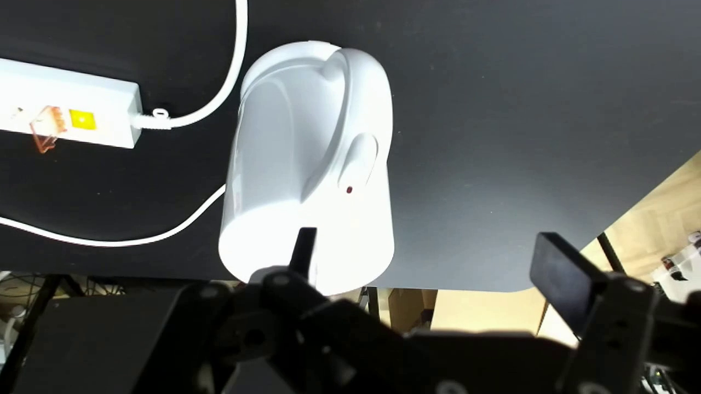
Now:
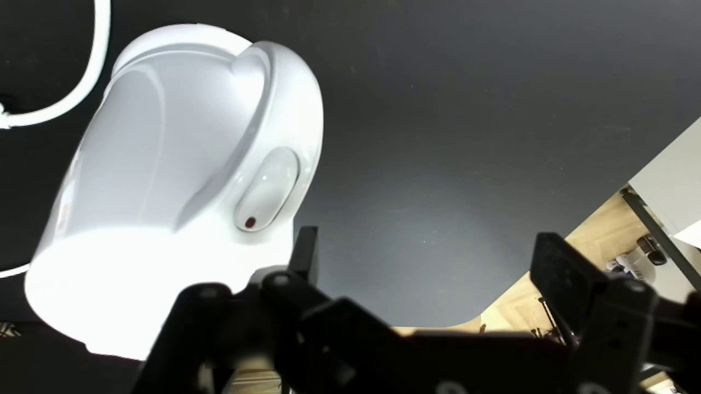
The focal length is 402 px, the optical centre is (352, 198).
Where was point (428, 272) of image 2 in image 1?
[494, 240]
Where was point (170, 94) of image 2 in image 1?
[298, 102]
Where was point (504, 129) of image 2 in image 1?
[568, 110]
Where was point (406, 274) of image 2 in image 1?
[474, 242]
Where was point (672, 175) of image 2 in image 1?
out of view
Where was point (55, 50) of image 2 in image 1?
[203, 68]
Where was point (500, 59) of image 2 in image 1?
[565, 49]
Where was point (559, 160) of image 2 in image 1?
[624, 135]
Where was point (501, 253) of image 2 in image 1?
[566, 223]
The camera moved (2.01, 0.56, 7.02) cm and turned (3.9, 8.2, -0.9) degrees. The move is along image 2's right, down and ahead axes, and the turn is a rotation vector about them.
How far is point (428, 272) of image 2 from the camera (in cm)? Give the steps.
Match in image 1: (494, 240)
Lens distortion: small
With the camera's turn undone = (494, 240) rotated by (-3.9, -8.2, 0.9) degrees = (432, 267)
Parallax in y = 267 − 272 = -5 px, too small to triangulate
Depth ≈ 55.7 cm
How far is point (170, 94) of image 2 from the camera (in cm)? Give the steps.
Match in image 1: (298, 102)
Lens distortion: small
With the camera's turn undone = (298, 102) rotated by (-3.9, -8.2, 0.9) degrees = (240, 127)
Parallax in x = 240 − 170 = 70 px
Pixels from centre = 240 − 352 = -112 px
Depth = (focal length × move right − pixels from centre × move ahead) / parallax = (402 × 2.01 − (-112) × 7.02) / 70 = (808.02 − (-786.24)) / 70 = 1594.26 / 70 = 22.8 cm
